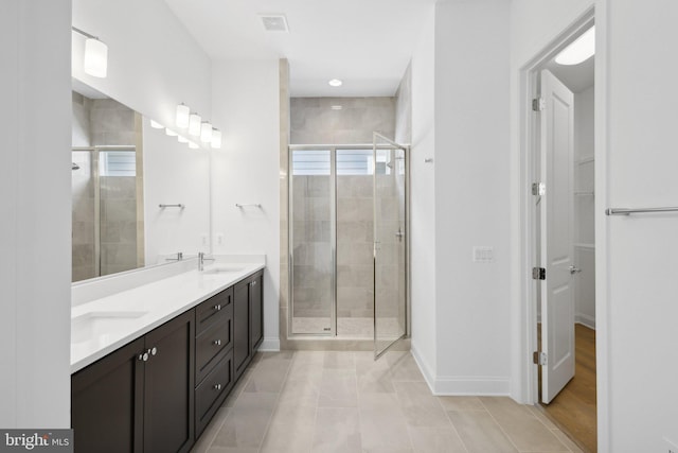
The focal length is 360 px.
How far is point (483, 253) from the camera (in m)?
2.635
